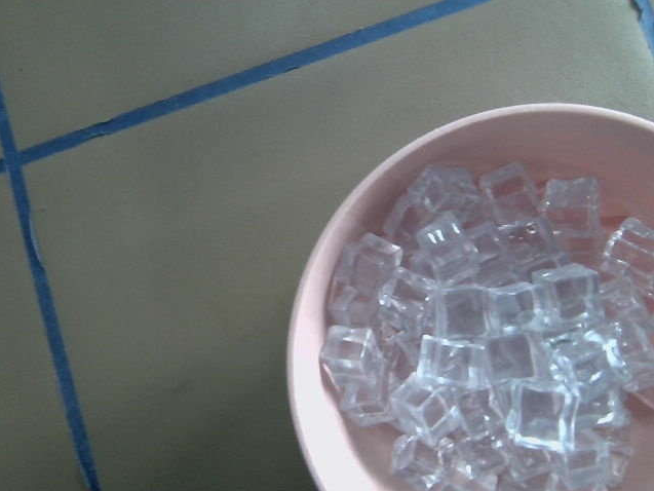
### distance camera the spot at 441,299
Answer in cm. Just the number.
22.3

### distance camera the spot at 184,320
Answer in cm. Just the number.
29.5

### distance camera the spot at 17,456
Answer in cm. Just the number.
29.8

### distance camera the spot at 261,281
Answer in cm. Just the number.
29.3

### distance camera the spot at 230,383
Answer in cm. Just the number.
29.0

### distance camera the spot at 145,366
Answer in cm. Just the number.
29.5

